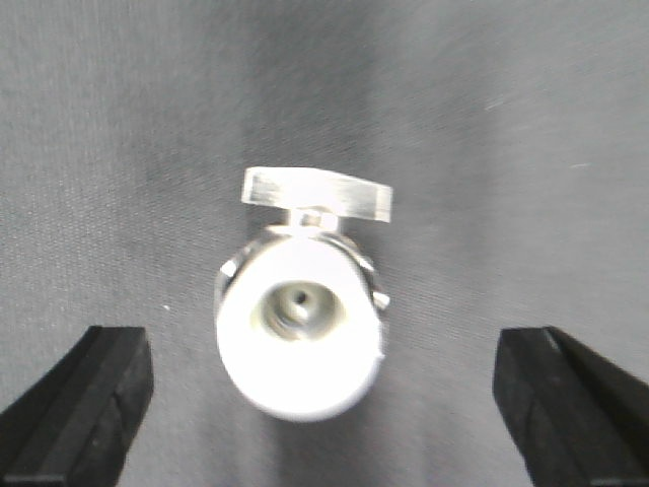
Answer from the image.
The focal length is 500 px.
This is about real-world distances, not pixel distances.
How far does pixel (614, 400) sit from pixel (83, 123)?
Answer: 229 millimeters.
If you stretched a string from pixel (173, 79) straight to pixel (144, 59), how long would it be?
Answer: 16 millimeters.
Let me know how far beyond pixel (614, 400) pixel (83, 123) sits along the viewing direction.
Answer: 148 millimeters.
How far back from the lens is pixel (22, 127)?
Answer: 230 millimeters.
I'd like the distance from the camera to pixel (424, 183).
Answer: 237 millimeters.
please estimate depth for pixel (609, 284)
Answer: 241 millimeters.
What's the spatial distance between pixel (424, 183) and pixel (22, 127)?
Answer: 186 millimeters.
